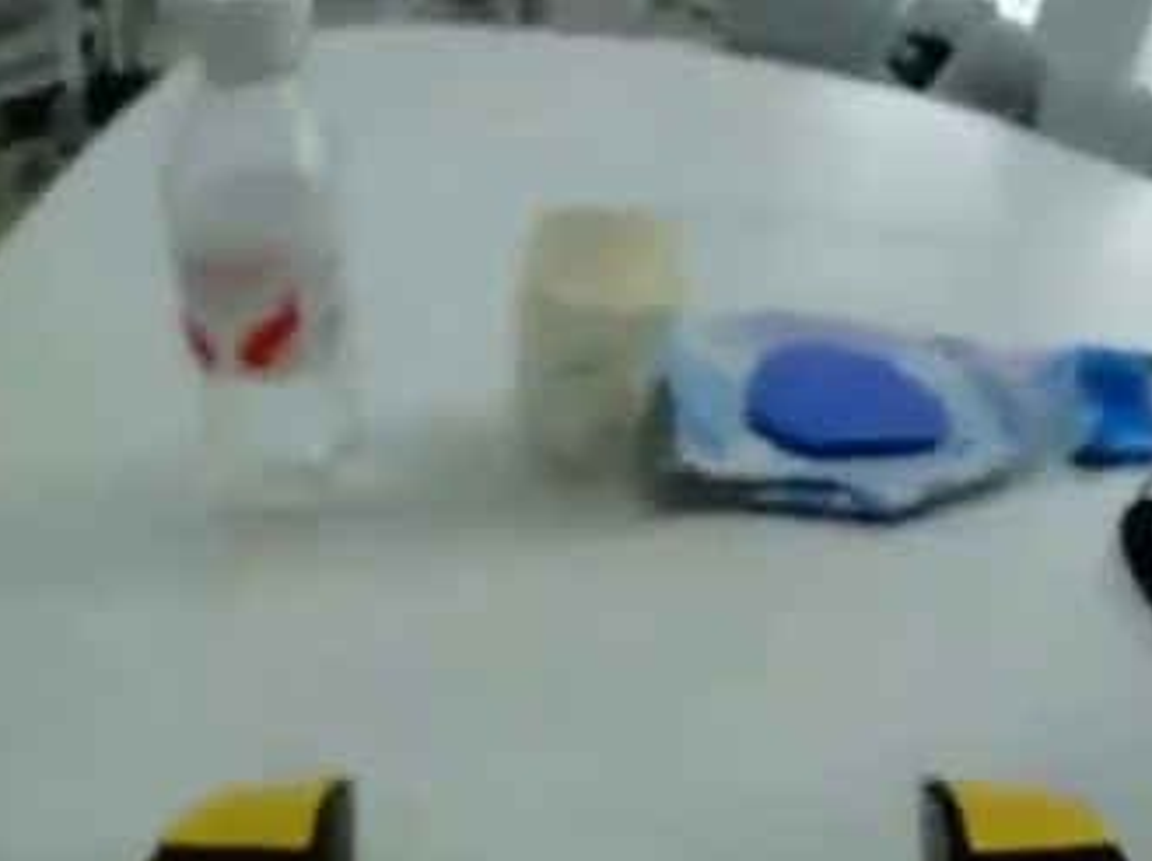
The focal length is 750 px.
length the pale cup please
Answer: 10 cm.
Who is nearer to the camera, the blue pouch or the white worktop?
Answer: The white worktop.
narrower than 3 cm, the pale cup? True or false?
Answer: False.
